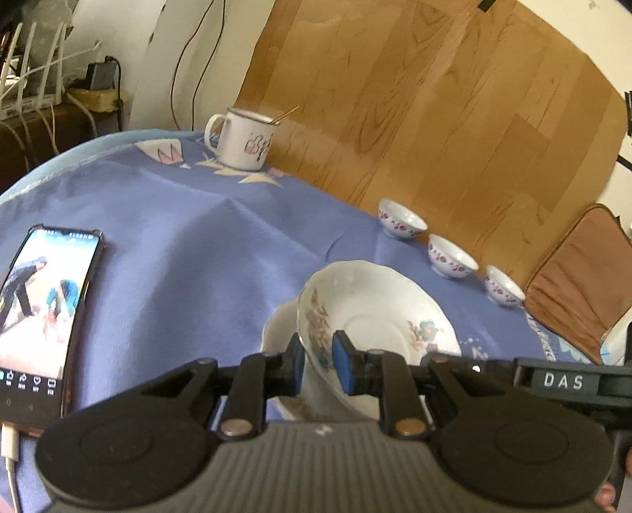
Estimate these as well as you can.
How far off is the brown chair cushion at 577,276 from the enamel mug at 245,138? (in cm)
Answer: 71.5
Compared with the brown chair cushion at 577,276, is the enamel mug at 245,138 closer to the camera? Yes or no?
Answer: Yes.
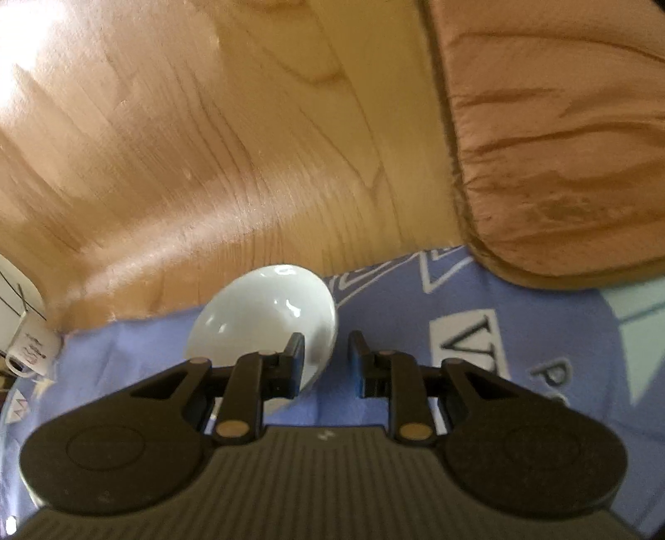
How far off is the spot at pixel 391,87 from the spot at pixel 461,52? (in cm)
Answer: 5.2
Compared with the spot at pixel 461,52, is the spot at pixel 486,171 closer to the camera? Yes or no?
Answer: No.
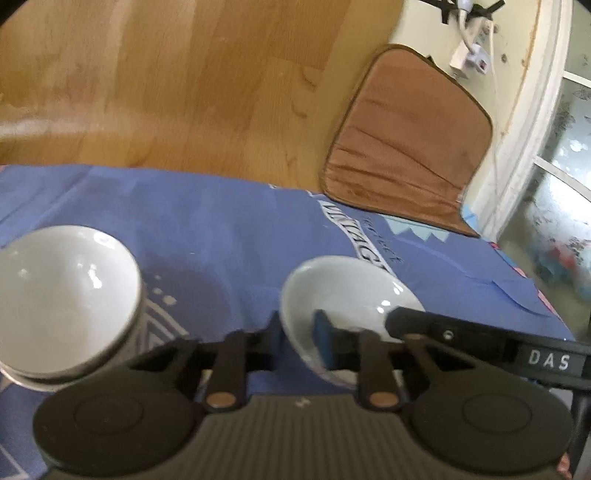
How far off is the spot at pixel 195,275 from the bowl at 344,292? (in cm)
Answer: 10.0
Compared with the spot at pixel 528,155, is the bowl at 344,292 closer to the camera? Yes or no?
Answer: Yes.
